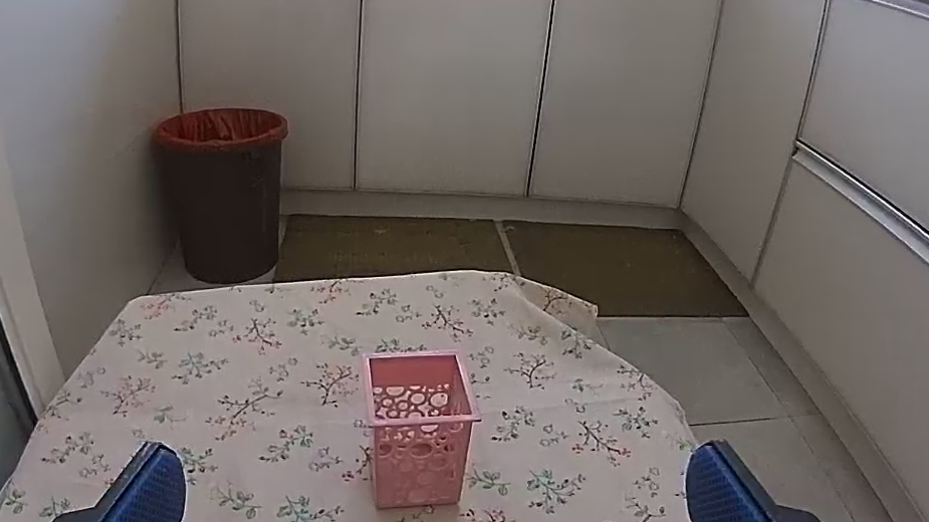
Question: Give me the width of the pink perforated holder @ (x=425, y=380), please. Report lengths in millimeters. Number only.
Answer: 71

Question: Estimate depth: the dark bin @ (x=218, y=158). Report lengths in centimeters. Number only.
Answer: 103.0

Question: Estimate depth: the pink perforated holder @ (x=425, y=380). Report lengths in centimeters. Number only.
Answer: 48.0

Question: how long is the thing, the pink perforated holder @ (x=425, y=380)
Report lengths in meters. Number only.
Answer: 0.119

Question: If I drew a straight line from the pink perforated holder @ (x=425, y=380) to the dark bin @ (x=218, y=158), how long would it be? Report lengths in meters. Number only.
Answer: 0.728

